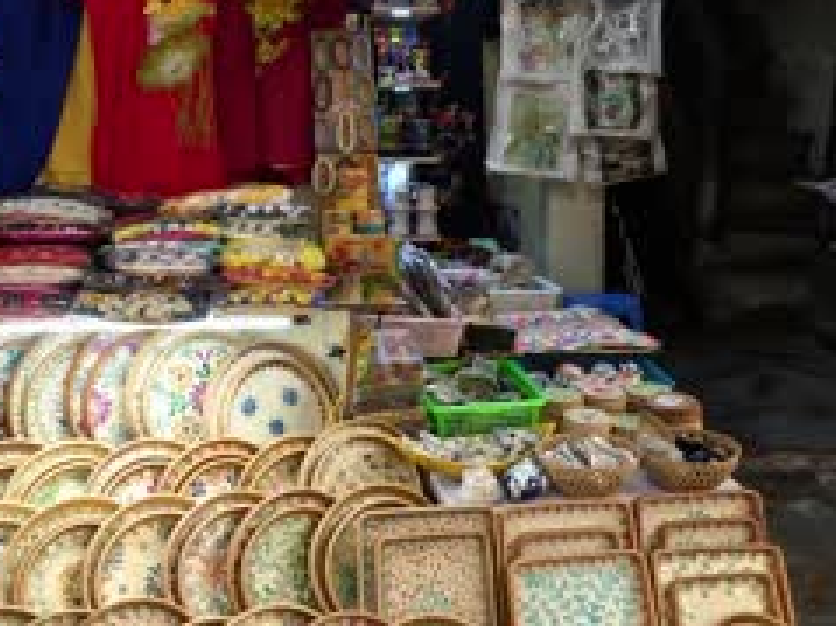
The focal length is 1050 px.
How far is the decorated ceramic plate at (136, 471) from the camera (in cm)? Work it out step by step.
Edge pixels: (89, 481), (183, 450)
Physical size ≈ 22.1 cm
Size in pixels = √((183 - 89)² + (481 - 450)²) = 99 px
Distance = focal length · physical size / size in pixels = 1050 · 22.1 / 99 = 234.4 cm
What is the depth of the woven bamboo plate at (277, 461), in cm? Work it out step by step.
Edge pixels: (241, 483), (312, 438)
Physical size ≈ 18.8 cm
Size in pixels = √((312 - 241)² + (483 - 438)²) = 84 px
Distance = focal length · physical size / size in pixels = 1050 · 18.8 / 84 = 235.0 cm
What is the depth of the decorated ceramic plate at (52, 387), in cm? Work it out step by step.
Edge pixels: (55, 335), (39, 442)
Physical size ≈ 25.4 cm
Size in pixels = √((55 - 39)² + (442 - 335)²) = 108 px
Distance = focal length · physical size / size in pixels = 1050 · 25.4 / 108 = 246.9 cm
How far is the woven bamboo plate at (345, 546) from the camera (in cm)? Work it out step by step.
Edge pixels: (404, 486), (323, 605)
Physical size ≈ 28.4 cm
Size in pixels = √((404 - 323)² + (605 - 486)²) = 144 px
Distance = focal length · physical size / size in pixels = 1050 · 28.4 / 144 = 207.1 cm
